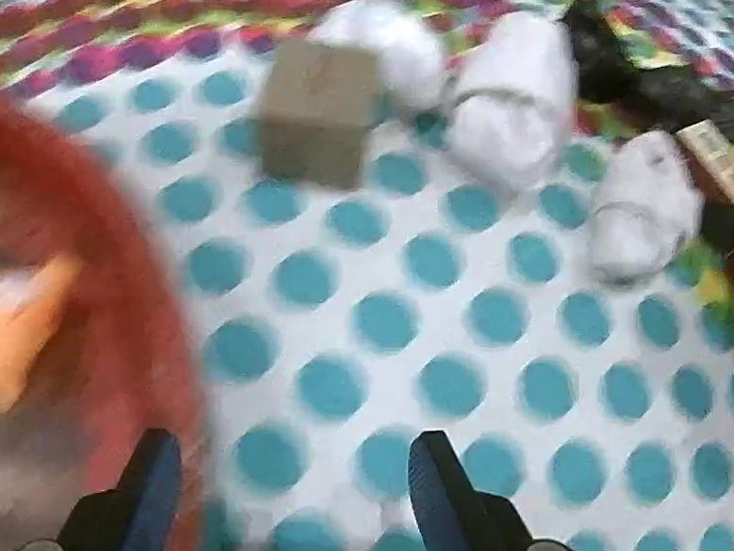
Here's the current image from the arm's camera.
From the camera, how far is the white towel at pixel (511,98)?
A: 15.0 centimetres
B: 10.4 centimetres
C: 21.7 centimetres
C
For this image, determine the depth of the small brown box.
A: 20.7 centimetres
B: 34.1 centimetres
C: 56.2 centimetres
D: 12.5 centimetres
A
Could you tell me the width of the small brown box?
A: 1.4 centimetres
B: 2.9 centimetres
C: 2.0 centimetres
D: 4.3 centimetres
D
